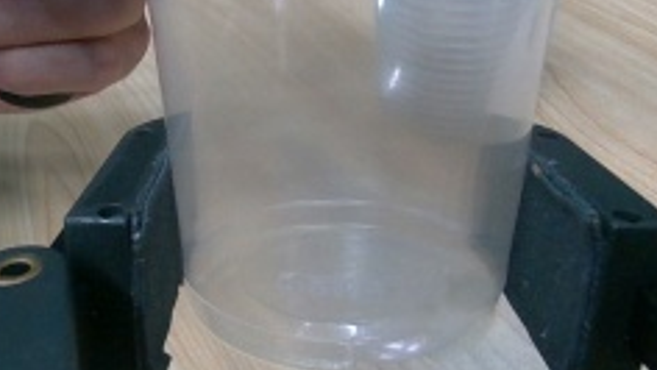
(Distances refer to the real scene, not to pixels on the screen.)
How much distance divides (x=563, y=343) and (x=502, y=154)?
2.7 centimetres

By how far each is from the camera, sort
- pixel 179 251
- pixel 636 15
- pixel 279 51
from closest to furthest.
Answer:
pixel 279 51, pixel 179 251, pixel 636 15

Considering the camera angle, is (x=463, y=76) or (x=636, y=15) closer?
(x=463, y=76)

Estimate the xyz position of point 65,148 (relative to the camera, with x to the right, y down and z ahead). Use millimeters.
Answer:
(-122, -17, 271)

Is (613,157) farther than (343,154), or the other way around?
(613,157)

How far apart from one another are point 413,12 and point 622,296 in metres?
0.045

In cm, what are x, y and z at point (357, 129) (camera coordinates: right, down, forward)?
(0.3, -0.7, 7.5)

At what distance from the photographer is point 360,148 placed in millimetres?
76

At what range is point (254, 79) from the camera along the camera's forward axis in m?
0.072

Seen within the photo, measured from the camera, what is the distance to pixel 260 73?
0.071 metres

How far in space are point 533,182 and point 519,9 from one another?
28 millimetres

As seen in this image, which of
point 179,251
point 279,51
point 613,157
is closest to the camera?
point 279,51

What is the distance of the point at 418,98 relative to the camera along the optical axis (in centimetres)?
7.4

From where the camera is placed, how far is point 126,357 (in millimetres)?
80

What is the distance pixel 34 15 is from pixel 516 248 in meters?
0.134

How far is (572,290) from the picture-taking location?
8.4cm

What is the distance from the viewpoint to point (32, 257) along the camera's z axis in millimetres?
71

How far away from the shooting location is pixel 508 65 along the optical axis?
7.6 cm

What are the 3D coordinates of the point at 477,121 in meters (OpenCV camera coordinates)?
(0.019, -0.008, 0.078)

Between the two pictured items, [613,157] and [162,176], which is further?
[613,157]

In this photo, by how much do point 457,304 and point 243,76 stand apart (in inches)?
1.75

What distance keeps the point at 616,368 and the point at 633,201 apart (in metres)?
0.022

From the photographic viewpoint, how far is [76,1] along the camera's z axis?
0.508 feet
